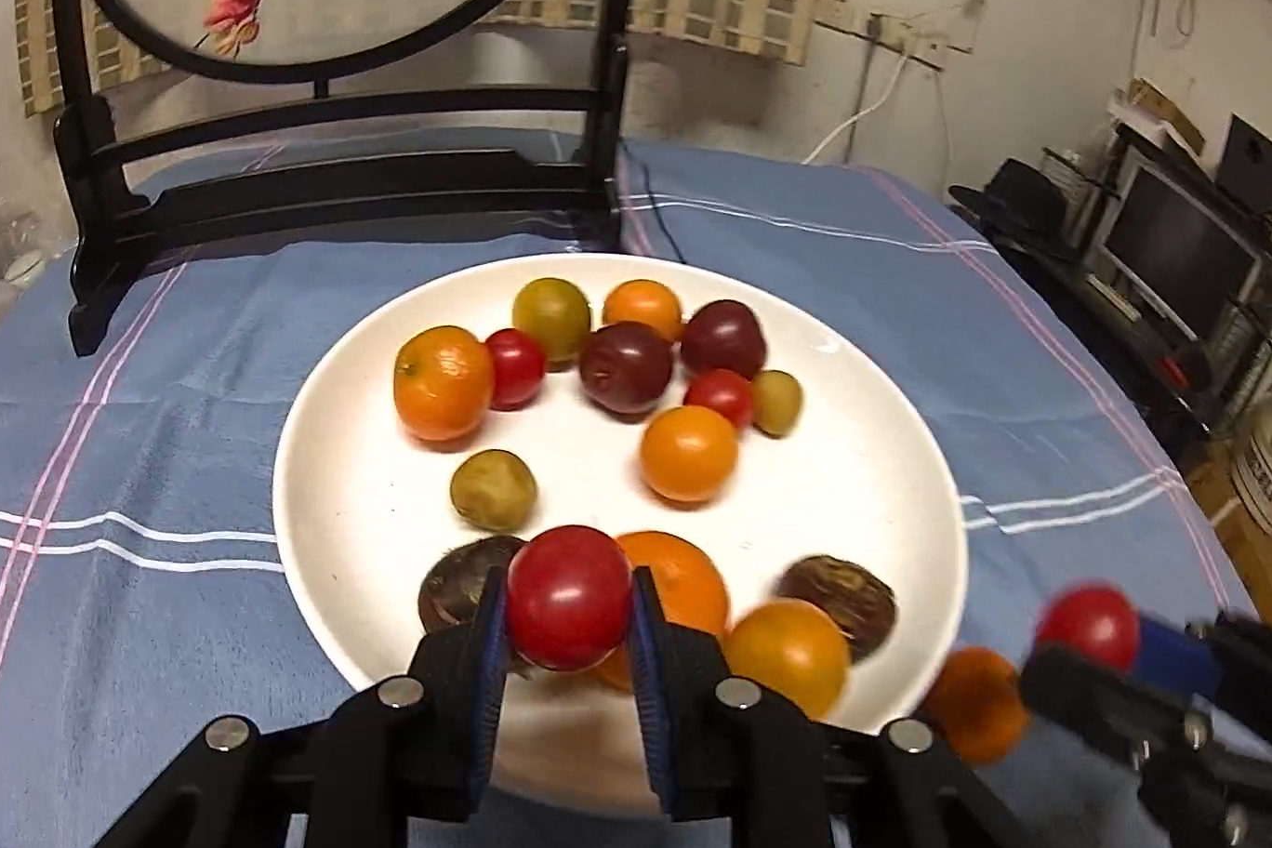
1. the red tomato at x=568, y=598, width
2.4 centimetres
2. Ranking the red tomato at x=568, y=598 and the white plate at x=873, y=484 by distance from the camera, which comes out farther?
The white plate
